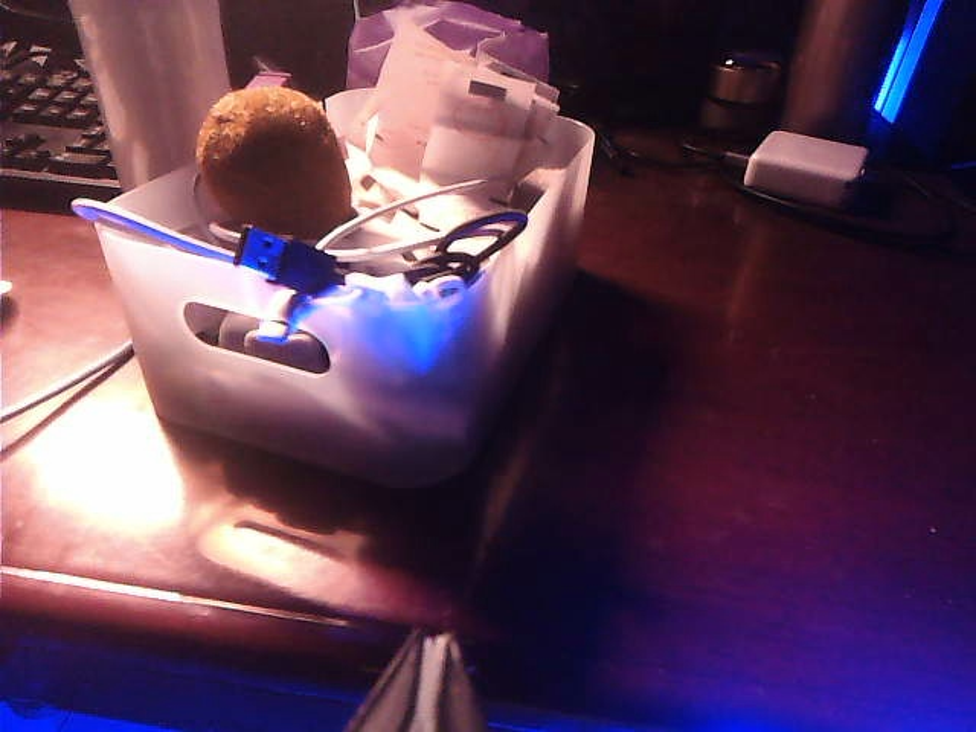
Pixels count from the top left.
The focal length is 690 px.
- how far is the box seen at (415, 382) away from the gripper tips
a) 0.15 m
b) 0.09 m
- a) 0.15 m
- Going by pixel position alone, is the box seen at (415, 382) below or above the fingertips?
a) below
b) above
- b) above
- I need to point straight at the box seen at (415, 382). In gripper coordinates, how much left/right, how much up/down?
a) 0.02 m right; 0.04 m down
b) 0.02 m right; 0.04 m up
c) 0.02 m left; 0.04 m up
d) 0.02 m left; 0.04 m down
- d) 0.02 m left; 0.04 m down
